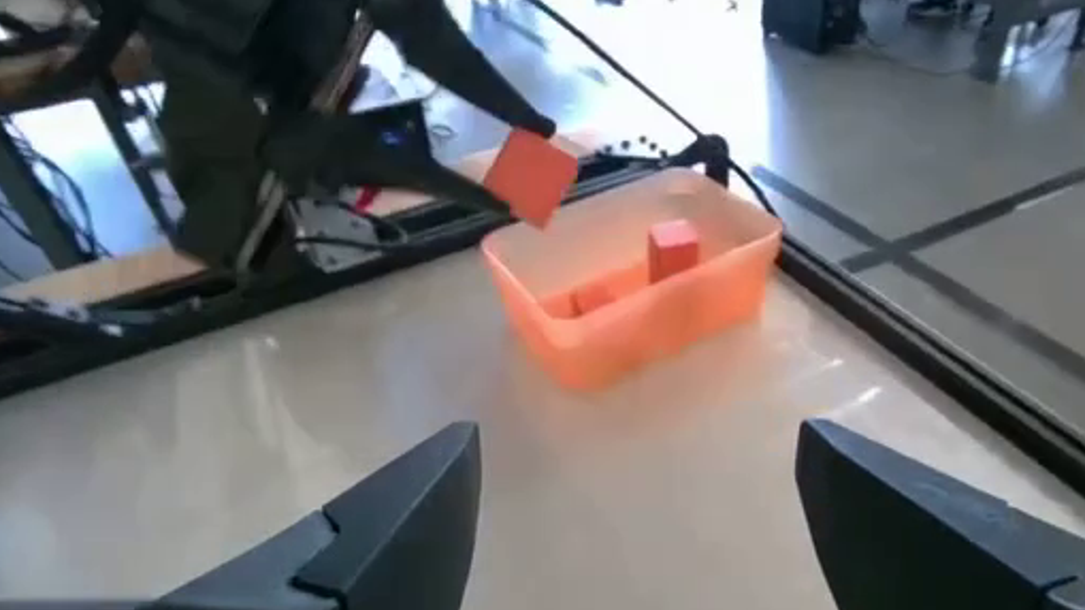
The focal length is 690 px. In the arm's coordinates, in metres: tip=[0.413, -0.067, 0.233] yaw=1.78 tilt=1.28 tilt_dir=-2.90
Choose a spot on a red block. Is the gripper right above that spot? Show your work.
Red block: pixel (531, 175)
Going straight down, the gripper lands: below the image
Error right in the image ≈ -0.037 m
Error up in the image ≈ 0.178 m
Image right, in the arm's axes = (cos(yaw), sin(yaw)) = (cos(1.78), sin(1.78)) = (-0.208, 0.978)
Image up, in the arm's axes = (-sin(yaw), cos(yaw)) = (-0.978, -0.208)
Move = error right × image right + error up × image up = -0.037 × (-0.208, 0.978) + 0.178 × (-0.978, -0.208) = (-0.166, -0.073) m
New position = tip + move = (0.413, -0.067) + (-0.166, -0.073) = (0.247, -0.140) m
Distance to move = √((-0.166)² + (-0.073)²) = 0.181 m
Lined up (within 0.02 m)? 0.181 ≥ 0.02, so no
